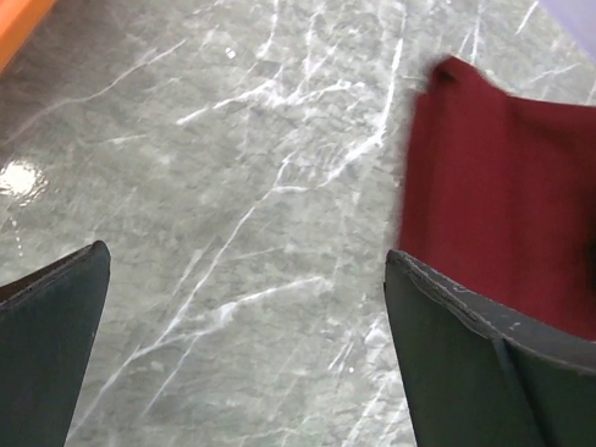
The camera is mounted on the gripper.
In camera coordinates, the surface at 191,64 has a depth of 12.3 inches.
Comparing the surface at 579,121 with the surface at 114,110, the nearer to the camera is the surface at 114,110.
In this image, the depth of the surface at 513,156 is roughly 19.9 inches.
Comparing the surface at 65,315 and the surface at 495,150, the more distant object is the surface at 495,150.
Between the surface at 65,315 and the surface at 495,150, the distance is 18.2 inches.
